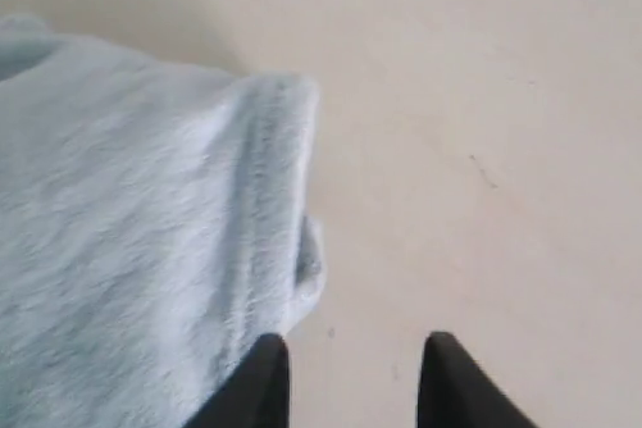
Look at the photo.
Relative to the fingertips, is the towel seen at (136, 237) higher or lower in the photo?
In the photo, the towel seen at (136, 237) appears higher than the fingertips.

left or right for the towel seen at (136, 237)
To center on the towel seen at (136, 237), the arm must translate left.

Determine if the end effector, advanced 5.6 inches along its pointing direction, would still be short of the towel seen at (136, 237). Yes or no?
No

